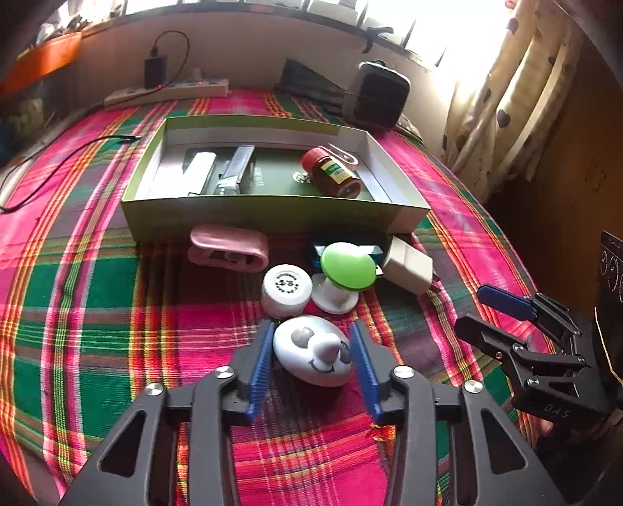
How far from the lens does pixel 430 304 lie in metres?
0.173

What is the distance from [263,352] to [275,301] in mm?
33

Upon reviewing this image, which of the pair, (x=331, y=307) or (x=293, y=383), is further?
(x=331, y=307)

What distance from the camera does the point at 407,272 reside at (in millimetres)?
161

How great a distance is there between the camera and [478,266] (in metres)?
0.229

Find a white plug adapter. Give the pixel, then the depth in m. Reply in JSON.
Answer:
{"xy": [409, 268], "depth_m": 0.160}

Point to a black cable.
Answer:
(58, 167)

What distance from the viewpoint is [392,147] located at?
0.375 meters

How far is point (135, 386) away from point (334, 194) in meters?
0.195

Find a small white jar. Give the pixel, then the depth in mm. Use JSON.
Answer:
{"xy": [286, 289], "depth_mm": 126}

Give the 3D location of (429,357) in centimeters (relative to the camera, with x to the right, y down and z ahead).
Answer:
(8.2, 6.4, 14.4)

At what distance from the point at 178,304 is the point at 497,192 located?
1.103 meters

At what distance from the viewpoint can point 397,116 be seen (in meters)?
0.377

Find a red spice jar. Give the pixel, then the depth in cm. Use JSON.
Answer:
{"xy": [333, 173], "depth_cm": 19.0}

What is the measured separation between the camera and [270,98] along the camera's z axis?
1.280 ft

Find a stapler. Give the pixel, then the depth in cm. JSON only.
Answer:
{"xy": [234, 171], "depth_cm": 15.8}

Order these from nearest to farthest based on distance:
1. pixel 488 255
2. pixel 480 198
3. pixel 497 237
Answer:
1. pixel 488 255
2. pixel 497 237
3. pixel 480 198

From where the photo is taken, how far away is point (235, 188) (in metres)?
0.150

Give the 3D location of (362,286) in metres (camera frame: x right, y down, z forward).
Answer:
(0.027, 0.012, 0.126)

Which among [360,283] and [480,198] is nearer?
[360,283]

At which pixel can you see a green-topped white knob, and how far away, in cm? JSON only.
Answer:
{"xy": [345, 274], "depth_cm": 12.7}

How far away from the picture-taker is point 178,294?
124 millimetres

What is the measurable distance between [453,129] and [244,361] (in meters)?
0.690
